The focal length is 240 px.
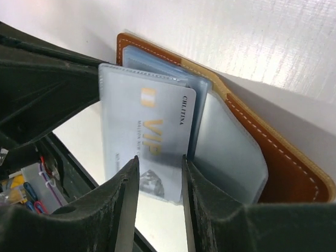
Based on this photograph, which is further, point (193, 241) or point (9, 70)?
point (9, 70)

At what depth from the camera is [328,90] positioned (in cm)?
8.9

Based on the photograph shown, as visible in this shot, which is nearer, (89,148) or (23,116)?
(23,116)

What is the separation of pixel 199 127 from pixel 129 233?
0.214 feet

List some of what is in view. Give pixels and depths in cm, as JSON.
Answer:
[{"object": "silver card", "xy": [147, 132], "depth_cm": 14.9}]

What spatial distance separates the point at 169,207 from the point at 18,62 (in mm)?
148

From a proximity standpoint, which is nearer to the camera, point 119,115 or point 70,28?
point 119,115

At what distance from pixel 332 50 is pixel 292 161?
0.05 metres

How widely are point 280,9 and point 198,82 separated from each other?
4.8 cm

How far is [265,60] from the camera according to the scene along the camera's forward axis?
0.338ft

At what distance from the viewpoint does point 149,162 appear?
6.27 inches

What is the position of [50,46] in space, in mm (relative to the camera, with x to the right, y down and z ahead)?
(-73, -49, 148)

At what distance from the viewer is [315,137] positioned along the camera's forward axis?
9.7cm

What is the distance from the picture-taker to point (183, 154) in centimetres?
14.5

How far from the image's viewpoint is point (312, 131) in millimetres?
97

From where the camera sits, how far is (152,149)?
0.15m

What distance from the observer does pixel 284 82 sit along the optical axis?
3.92 inches

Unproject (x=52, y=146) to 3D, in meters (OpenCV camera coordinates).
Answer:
(-0.200, 0.036, 0.414)
